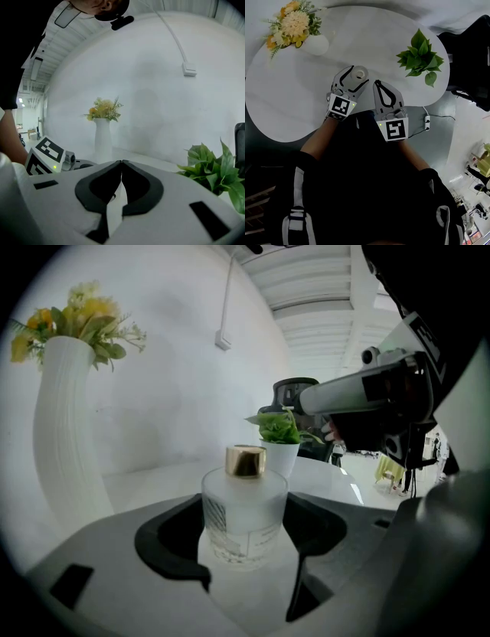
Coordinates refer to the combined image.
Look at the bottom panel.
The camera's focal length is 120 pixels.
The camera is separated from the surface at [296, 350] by 2328 millimeters.
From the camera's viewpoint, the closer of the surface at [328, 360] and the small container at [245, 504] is the small container at [245, 504].
